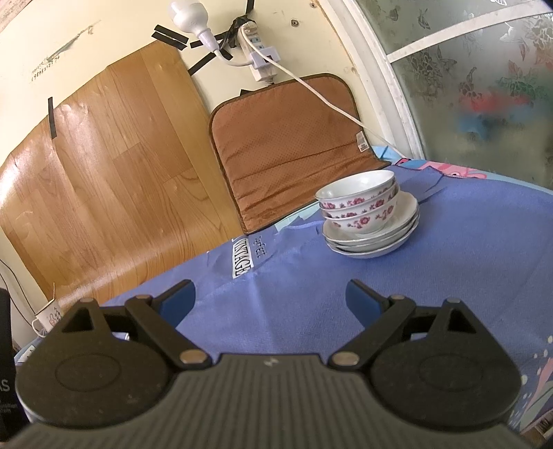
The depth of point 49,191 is 52.0 centimeters.
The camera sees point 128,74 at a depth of 48.8 centimeters.
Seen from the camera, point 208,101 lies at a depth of 55.1 centimeters.
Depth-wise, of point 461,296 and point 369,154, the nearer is point 461,296.
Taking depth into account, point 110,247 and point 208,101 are 45.2 centimeters apart.
